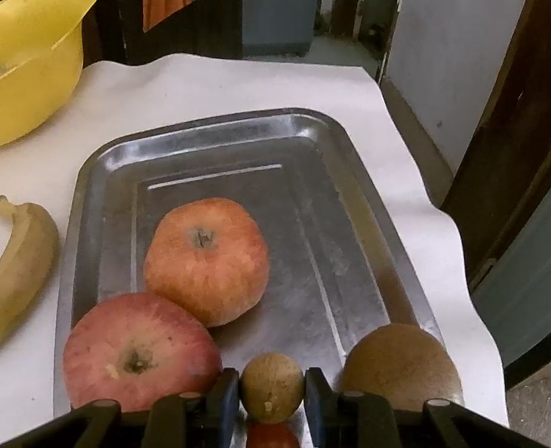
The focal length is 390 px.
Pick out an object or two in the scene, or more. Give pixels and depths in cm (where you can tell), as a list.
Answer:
- white-covered bench (215,86): 38.0 cm
- small brown fruit (270,387): 12.9 cm
- yellow bowl (3,70)

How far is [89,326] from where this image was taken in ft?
0.472

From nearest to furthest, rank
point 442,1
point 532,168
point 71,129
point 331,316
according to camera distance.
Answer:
point 331,316 < point 71,129 < point 532,168 < point 442,1

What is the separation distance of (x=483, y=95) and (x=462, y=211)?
33.2 centimetres

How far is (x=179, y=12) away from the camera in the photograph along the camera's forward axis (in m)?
0.845

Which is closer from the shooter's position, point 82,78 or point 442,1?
point 82,78

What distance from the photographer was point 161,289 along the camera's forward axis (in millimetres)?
172

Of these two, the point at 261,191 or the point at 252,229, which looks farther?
the point at 261,191

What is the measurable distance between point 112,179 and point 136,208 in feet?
0.136

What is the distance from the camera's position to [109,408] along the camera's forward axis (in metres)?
0.084

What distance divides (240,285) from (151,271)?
1.67 inches

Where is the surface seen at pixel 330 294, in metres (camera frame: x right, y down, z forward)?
(0.032, 0.040, 0.222)

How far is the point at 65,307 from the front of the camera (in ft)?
0.642

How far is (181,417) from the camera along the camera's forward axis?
0.269ft

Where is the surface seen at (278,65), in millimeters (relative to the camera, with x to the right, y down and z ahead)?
(3, -183, 425)

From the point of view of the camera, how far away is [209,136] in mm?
301

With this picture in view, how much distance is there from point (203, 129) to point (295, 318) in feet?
0.549

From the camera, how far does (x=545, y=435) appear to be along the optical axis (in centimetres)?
70.2
